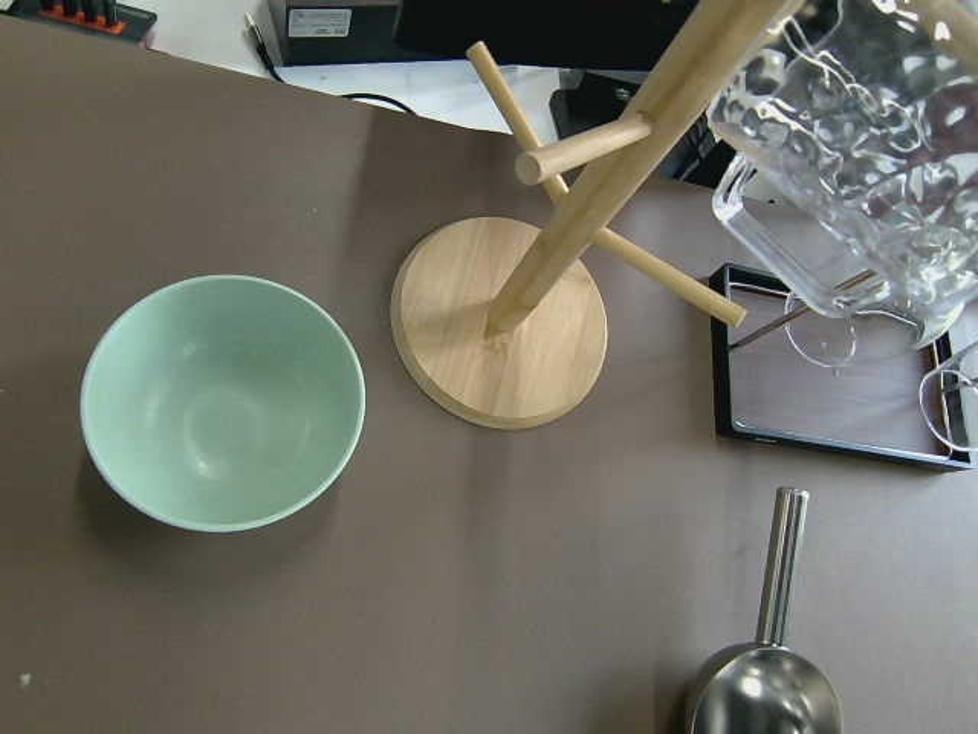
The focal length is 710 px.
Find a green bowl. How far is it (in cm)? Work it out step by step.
Position in the image: (222, 389)
Endpoints: (223, 276), (223, 529)
Size in the image = 529 - 276 = 253 px
Physical size ≈ 13.1 cm
Depth = focal length · physical size / size in the image = 710 · 13.1 / 253 = 36.8 cm
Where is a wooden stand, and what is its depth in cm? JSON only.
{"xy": [497, 309], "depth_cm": 44.5}
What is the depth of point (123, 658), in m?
0.35
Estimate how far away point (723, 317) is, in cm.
32.4
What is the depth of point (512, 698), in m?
0.40
